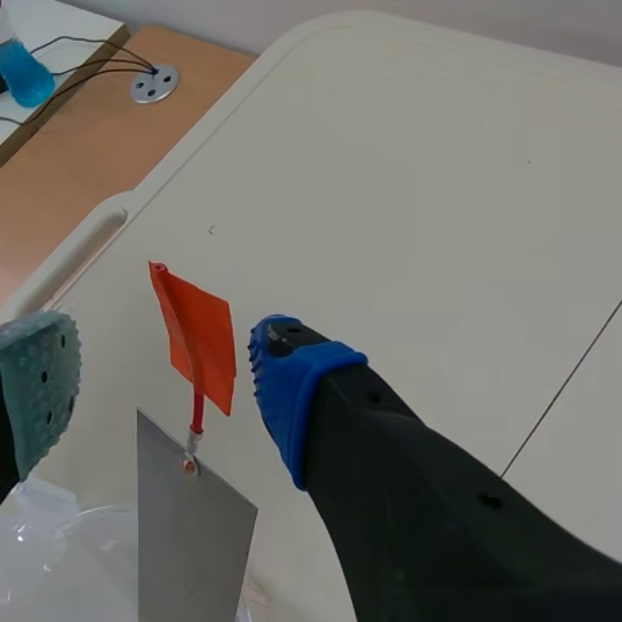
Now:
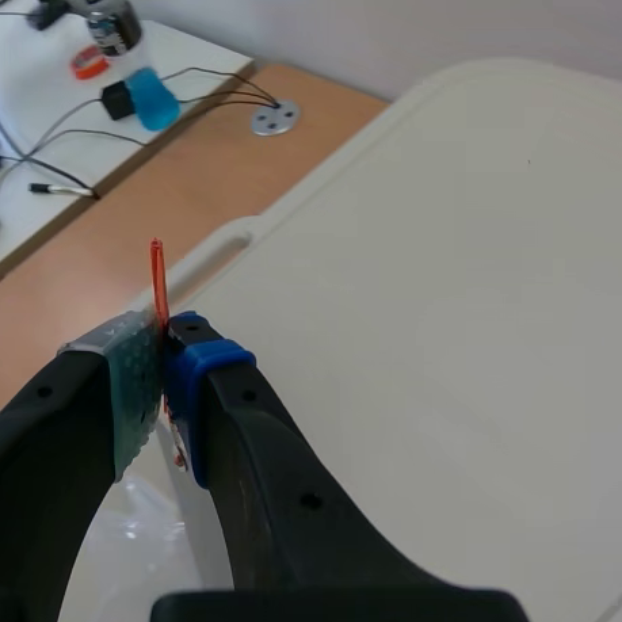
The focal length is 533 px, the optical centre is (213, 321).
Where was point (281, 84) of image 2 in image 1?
[155, 48]
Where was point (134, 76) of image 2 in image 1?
[0, 50]
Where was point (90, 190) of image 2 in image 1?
out of view
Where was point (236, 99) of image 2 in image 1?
[112, 67]
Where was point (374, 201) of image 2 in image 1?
[243, 164]
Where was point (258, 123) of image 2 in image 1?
[137, 91]
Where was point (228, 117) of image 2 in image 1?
[105, 86]
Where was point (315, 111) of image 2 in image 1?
[192, 74]
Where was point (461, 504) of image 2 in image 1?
hidden
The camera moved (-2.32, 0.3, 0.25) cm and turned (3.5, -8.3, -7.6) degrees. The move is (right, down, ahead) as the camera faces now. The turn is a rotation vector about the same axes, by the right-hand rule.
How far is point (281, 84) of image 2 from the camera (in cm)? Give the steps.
In image 1: (155, 48)
Lens distortion: small
Corrected for the turn = (155, 48) rotated by (-3.5, 8.3, 7.6) degrees = (266, 88)
Shift in x = 266 - 281 = -15 px
Pixels from centre = 266 - 213 = 53 px
Depth = (focal length × move right - pixels from centre × move ahead) / shift = (533 × (-2.32) - 53 × 0.25) / (-15) = (-1236.56 - 13.25) / (-15) = -1249.81 / (-15) = 83.3 cm
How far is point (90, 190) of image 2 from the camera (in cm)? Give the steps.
In image 1: out of view, so can't triangulate
Depth ≈ 83.5 cm
